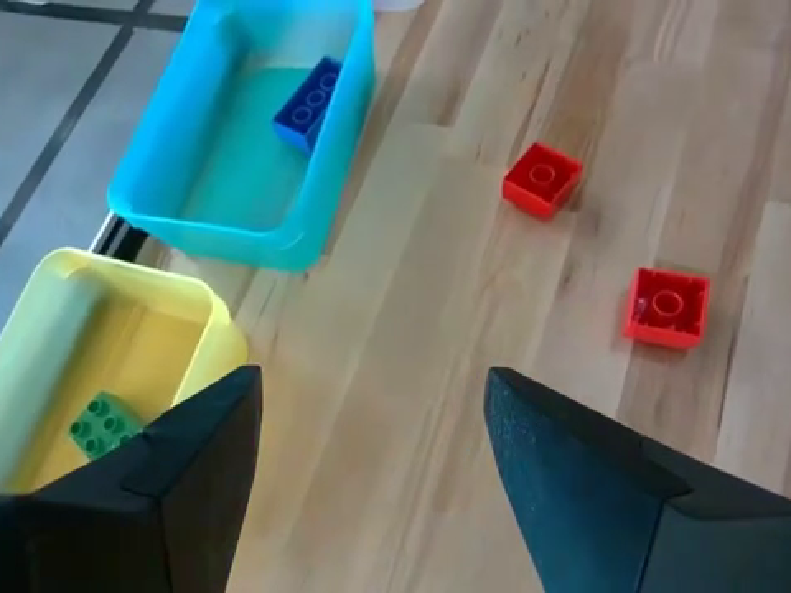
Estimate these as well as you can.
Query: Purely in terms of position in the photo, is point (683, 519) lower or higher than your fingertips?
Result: lower
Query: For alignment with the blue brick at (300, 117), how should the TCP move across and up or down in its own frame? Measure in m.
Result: 0.03 metres left / 0.05 metres up
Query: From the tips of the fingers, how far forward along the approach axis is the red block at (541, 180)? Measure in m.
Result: 0.21 metres
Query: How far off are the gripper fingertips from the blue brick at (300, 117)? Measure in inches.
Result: 11 inches
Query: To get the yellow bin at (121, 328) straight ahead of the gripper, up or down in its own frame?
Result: down
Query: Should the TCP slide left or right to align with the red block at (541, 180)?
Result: right
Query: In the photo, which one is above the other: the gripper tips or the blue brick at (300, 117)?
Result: the blue brick at (300, 117)
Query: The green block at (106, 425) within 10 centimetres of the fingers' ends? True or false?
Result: false
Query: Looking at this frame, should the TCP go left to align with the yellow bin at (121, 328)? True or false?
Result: true
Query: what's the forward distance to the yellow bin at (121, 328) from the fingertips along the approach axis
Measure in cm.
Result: 23 centimetres
